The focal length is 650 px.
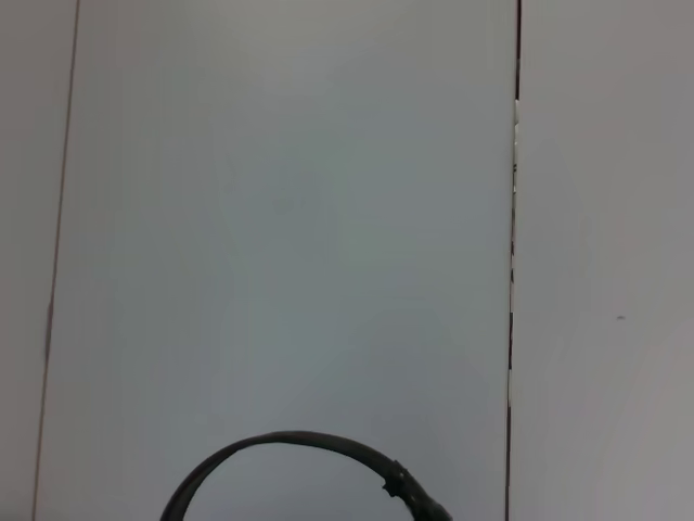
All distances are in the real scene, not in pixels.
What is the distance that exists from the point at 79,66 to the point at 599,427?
0.540 meters

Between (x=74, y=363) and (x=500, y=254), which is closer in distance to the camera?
(x=500, y=254)

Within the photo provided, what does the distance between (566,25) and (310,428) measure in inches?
14.48

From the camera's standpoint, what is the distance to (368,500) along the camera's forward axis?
51.1 centimetres

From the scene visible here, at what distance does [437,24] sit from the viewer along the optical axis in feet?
1.723

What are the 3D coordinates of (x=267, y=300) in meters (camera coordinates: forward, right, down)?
(0.545, -0.072, 0.032)

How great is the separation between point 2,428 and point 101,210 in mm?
220

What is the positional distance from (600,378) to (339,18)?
1.146 ft

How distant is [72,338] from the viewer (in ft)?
1.944

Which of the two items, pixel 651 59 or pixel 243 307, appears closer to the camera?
pixel 651 59

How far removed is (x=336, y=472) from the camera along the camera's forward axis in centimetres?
51.9

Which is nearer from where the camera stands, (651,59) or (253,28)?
(651,59)

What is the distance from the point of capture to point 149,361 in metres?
0.570

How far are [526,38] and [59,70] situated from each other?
42.1 centimetres

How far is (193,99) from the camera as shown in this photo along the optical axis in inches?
22.77

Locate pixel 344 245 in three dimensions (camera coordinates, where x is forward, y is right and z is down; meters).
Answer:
(0.531, -0.008, -0.013)

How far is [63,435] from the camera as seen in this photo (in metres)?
0.588

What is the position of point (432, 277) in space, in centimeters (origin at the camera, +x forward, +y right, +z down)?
(51.1, 6.1, 1.2)

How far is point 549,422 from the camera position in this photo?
1.577 ft

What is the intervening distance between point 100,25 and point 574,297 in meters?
0.480

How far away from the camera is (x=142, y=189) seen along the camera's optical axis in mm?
585
